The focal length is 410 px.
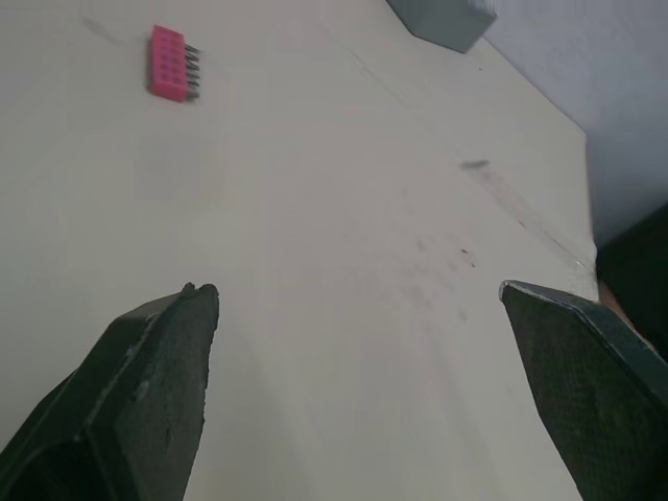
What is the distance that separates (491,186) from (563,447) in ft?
0.986

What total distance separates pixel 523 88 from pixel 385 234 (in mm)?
494

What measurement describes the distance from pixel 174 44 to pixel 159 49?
0.41 inches

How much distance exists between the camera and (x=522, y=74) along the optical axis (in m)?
0.660

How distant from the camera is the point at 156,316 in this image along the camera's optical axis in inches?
2.77

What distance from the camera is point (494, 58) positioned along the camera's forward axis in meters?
0.597

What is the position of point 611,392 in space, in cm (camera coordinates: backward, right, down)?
(-6.2, 4.3, 2.2)

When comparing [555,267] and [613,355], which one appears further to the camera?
[555,267]

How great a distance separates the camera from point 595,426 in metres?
0.066

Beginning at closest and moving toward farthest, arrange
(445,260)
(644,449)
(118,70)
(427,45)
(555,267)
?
1. (644,449)
2. (118,70)
3. (445,260)
4. (555,267)
5. (427,45)

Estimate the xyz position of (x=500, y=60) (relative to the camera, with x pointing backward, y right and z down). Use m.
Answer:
(-0.615, 0.255, -0.284)

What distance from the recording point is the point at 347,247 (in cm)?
21.6

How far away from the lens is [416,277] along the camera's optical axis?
0.233 metres

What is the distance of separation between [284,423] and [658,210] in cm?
86.9

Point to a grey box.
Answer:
(445, 16)

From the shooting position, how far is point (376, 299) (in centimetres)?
20.6

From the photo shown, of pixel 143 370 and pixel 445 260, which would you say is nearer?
pixel 143 370

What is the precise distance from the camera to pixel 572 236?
386 millimetres
